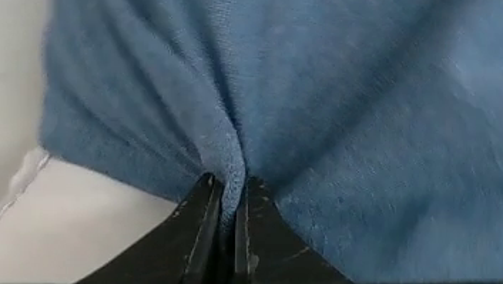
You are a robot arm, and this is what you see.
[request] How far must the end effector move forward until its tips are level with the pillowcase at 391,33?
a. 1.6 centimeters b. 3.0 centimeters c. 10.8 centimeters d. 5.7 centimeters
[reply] d
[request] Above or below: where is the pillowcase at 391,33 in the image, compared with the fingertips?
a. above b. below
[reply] a
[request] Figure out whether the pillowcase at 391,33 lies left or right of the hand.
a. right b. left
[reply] a
